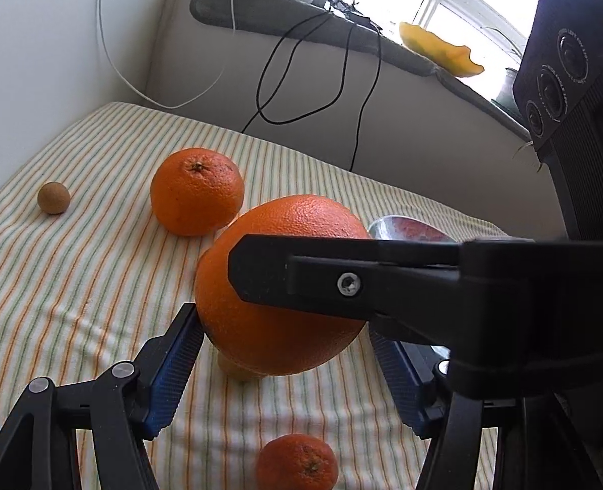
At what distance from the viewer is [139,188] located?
24.1 cm

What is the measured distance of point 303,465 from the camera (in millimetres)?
113

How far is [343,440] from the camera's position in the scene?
15.6cm

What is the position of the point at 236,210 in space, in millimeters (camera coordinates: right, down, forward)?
(-49, -26, 230)

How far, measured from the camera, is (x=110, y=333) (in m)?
0.15

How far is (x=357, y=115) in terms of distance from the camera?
503 mm

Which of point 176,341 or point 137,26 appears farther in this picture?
point 137,26

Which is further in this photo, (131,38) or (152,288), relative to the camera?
(131,38)

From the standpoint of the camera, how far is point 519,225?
700 millimetres

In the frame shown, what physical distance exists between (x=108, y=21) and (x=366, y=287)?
15.47 inches

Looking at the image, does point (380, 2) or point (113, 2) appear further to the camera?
point (380, 2)

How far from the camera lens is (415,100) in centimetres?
48.7

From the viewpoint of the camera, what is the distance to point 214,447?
128mm

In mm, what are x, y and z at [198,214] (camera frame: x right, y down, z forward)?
(-71, -21, 206)

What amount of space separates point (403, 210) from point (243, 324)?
1.130 feet

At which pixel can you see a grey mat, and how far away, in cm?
(293, 21), 39.4 cm

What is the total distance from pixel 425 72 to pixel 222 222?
0.45m

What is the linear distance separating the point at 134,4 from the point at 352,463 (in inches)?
20.43
